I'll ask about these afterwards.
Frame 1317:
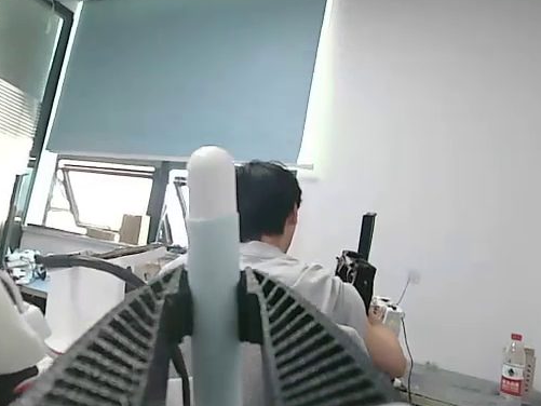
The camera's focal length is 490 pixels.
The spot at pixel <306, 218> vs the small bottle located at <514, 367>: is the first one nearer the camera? nope
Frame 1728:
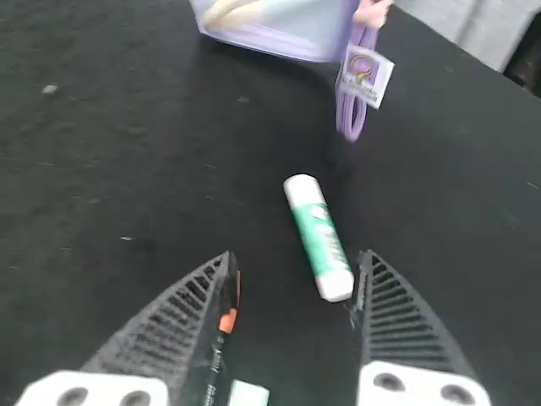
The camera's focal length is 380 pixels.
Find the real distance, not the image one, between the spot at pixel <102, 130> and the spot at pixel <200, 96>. 0.08 metres
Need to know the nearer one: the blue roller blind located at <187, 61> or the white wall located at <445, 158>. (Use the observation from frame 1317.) the white wall
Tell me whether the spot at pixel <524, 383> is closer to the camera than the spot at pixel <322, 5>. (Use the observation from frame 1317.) yep
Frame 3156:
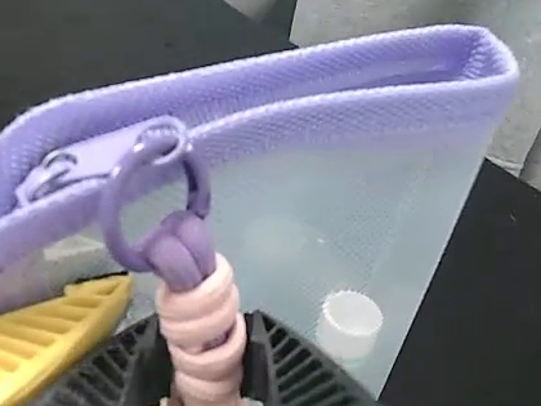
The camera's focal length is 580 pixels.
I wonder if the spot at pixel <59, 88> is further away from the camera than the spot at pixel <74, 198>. yep
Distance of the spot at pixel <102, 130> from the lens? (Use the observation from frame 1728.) 0.27 metres
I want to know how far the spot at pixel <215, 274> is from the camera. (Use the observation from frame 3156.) 0.12 metres
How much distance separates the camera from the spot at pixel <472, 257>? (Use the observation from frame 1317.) 1.74 metres
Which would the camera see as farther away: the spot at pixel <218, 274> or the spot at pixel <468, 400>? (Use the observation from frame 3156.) the spot at pixel <468, 400>
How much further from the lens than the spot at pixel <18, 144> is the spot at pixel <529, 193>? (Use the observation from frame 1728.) 0.05 metres
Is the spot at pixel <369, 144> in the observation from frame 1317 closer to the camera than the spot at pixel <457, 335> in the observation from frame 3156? nope
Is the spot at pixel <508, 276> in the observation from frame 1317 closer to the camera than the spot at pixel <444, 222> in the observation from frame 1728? nope
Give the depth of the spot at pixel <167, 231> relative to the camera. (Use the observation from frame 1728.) 0.24 metres
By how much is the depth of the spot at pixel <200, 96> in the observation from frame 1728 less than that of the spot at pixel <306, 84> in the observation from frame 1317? 1.83 metres
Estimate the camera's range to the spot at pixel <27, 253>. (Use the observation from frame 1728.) 0.22 metres
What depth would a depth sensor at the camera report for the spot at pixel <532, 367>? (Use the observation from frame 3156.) 0.32 metres
